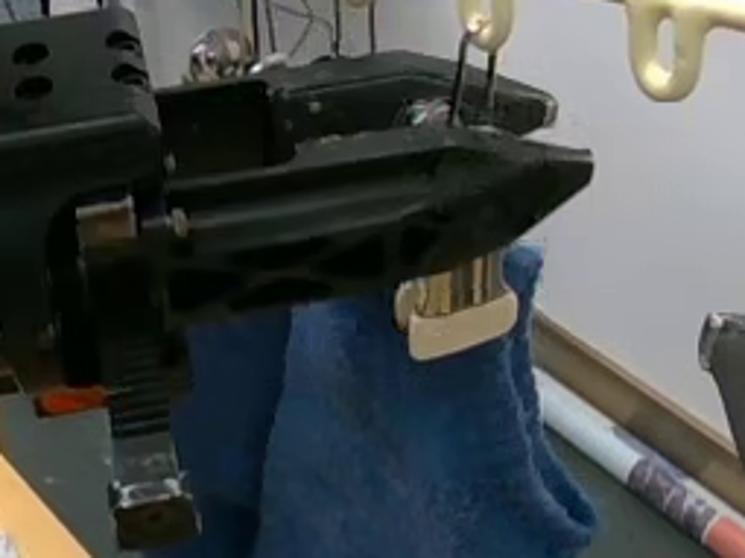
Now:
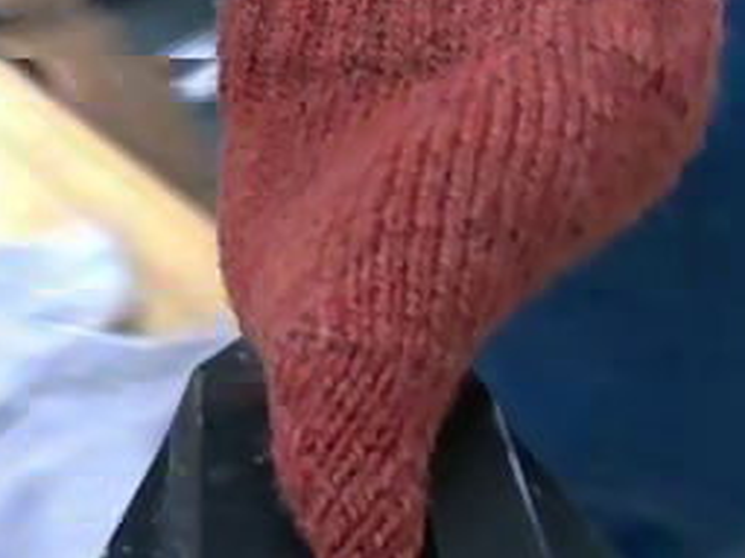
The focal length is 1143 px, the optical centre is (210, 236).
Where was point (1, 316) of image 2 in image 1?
out of view
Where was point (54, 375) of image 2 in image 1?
out of view
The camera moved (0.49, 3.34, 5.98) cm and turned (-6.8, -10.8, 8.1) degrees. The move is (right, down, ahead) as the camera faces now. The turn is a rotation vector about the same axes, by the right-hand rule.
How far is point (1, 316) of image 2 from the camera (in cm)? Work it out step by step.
Same point in image 1: out of view, so can't triangulate
Depth ≈ 41.0 cm
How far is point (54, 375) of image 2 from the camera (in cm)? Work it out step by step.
Same point in image 1: out of view, so can't triangulate
Depth ≈ 37.6 cm
